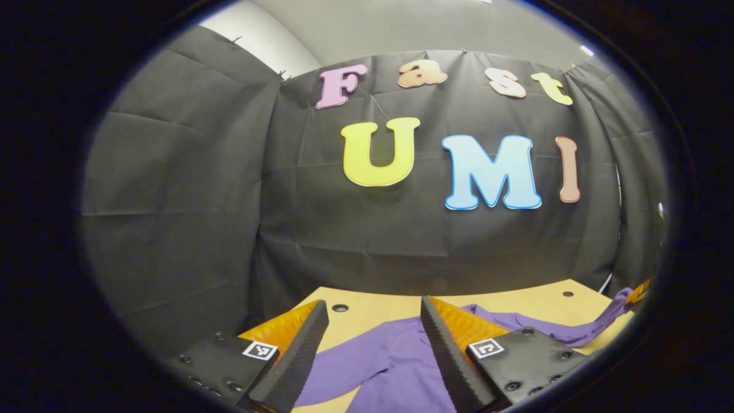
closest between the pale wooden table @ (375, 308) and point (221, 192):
pale wooden table @ (375, 308)
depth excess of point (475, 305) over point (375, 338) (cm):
10
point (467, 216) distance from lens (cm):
66
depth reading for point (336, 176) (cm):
84
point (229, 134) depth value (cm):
79
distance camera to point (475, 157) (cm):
65
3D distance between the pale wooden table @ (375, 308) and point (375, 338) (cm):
18
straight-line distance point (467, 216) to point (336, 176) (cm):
56
